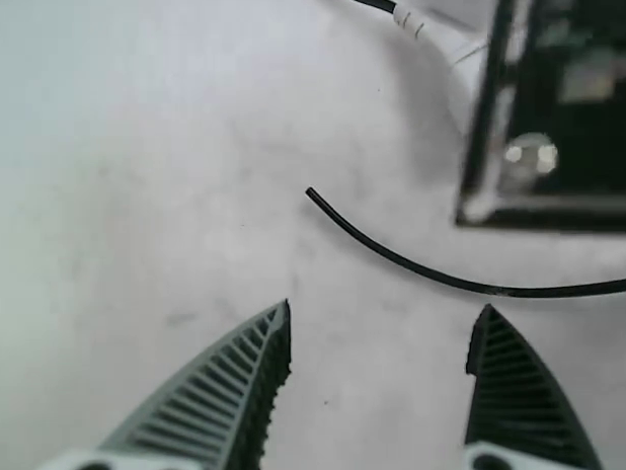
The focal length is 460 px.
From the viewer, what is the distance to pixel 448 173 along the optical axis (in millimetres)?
164

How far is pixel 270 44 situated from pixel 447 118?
8.1 centimetres

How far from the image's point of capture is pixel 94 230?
0.197m

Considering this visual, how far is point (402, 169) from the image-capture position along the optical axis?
0.554 feet

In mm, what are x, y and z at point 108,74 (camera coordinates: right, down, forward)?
(-94, -74, 212)

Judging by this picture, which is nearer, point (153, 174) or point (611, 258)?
point (611, 258)

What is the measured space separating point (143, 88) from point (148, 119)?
1.5 cm

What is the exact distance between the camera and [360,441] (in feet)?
0.516

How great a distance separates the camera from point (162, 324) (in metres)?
0.182

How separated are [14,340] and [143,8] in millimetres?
158

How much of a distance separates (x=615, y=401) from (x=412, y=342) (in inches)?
2.47

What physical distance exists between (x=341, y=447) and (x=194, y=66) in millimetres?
165

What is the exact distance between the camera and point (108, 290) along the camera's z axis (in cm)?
19.0

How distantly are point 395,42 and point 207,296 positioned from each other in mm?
123

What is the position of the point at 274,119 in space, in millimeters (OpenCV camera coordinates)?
(-16, -47, 186)

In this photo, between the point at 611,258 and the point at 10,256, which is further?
the point at 10,256

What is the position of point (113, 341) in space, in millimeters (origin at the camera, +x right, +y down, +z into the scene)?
(-80, 43, 184)

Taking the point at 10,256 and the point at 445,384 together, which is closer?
the point at 445,384

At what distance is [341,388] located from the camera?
16.2cm

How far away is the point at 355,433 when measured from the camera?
0.158 meters

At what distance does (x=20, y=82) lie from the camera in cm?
22.6
